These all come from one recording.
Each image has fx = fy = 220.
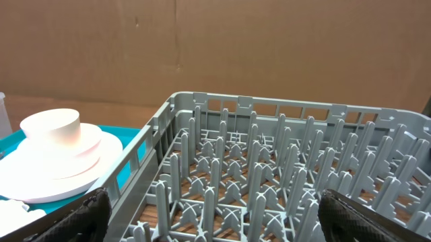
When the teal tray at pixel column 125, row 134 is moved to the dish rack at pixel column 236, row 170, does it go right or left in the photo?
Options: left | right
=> right
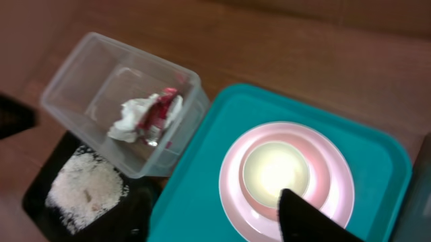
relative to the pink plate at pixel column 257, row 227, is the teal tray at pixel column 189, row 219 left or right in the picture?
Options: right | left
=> left
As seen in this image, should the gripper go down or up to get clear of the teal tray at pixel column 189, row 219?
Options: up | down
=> up
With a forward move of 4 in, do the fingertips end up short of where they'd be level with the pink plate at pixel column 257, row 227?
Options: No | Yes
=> Yes
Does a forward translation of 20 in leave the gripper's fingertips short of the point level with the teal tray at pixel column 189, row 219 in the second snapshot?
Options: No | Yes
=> No
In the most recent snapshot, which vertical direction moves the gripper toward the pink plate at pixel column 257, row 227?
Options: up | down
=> down
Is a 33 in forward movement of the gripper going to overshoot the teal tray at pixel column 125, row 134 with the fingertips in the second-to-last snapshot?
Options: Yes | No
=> Yes
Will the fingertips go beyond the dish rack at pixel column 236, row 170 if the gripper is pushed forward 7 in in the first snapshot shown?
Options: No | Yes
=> No
